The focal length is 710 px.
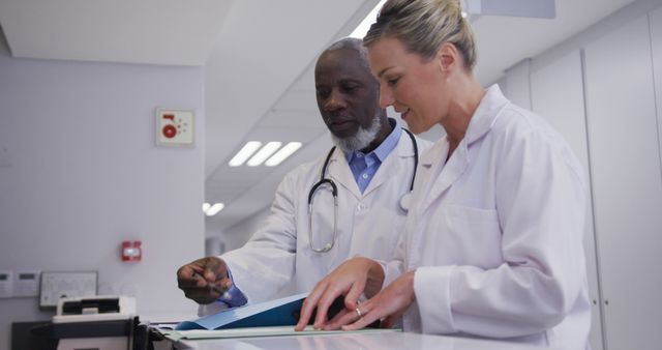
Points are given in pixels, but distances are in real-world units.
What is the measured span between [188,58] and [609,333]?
263cm

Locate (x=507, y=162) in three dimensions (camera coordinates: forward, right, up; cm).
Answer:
(108, 27, 2)

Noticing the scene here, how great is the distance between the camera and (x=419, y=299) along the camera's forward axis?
1046 millimetres

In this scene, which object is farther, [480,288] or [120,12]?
[120,12]

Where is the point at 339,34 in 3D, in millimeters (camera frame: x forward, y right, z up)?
(3885, 48, 771)

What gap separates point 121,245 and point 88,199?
290 millimetres

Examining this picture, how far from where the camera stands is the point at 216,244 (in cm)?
1697

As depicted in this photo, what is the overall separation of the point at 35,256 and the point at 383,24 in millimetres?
2812

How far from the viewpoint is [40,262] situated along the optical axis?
350 cm

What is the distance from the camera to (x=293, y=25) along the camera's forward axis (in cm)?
368

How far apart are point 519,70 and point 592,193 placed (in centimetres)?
102

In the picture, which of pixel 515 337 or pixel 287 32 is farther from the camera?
pixel 287 32

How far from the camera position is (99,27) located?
10.4ft

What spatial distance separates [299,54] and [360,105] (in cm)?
238

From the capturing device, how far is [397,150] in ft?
5.88

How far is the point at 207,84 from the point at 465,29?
3659 mm

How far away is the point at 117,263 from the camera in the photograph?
3582 mm

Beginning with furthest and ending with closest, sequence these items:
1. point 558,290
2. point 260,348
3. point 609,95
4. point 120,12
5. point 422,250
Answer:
point 609,95 > point 120,12 > point 422,250 > point 558,290 > point 260,348

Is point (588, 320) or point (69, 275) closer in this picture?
point (588, 320)

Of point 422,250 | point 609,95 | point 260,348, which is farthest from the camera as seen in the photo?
point 609,95

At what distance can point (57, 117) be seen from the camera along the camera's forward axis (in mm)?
3611

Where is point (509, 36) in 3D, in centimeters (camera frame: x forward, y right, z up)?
(398, 101, 78)

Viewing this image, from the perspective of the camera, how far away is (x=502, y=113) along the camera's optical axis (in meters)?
1.16
